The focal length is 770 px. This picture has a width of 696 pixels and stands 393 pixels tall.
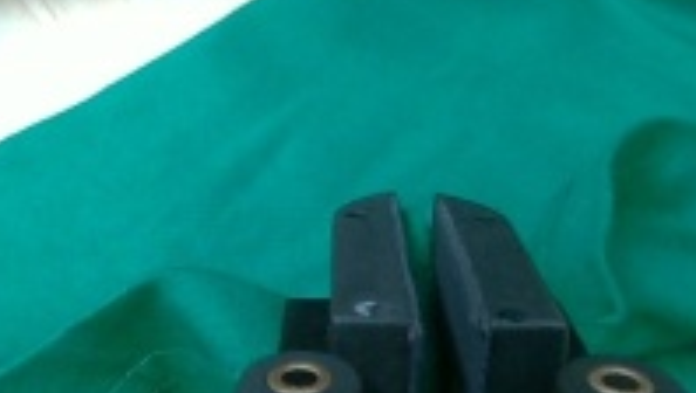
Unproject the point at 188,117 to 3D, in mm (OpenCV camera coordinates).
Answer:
(-38, -19, 182)

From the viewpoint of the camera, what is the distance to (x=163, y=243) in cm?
16.3

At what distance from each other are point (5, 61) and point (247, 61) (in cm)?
7.5

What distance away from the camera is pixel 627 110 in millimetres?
174

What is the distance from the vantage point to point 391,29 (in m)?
0.194

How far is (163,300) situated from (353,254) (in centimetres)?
6.1

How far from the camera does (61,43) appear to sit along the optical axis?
214 mm

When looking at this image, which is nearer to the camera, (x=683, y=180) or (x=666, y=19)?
(x=683, y=180)

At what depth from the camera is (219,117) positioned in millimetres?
181

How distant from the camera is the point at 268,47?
7.56 inches

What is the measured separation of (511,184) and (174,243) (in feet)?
0.243

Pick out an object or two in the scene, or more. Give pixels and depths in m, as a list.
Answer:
- cloth (683, 43): 0.184 m

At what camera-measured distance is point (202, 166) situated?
17.4 cm

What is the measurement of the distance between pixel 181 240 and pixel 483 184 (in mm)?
67

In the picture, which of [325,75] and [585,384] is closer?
[585,384]

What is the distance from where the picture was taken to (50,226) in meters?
0.166

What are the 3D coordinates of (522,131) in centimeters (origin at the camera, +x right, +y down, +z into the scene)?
(3.9, -1.5, 17.4)
